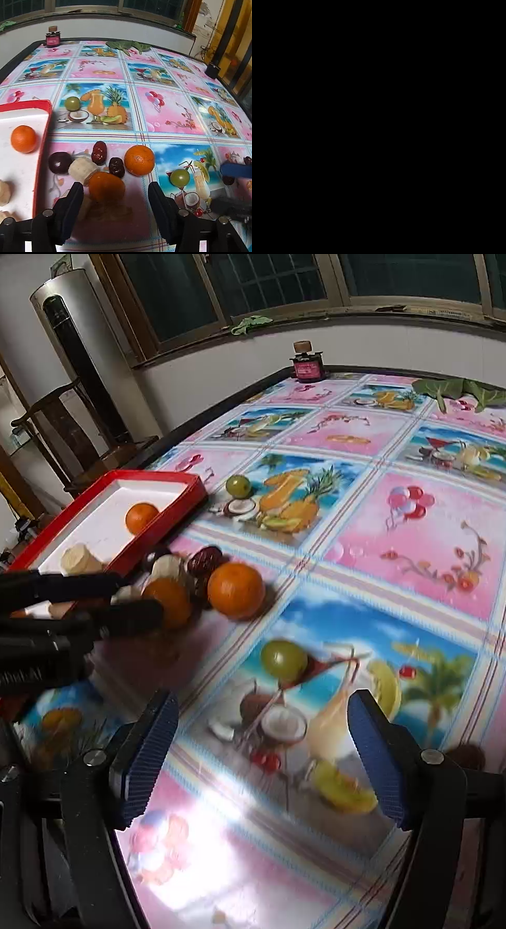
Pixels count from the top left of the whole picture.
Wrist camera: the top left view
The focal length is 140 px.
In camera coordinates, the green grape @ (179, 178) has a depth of 6 in.
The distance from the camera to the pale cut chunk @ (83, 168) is 6 in.
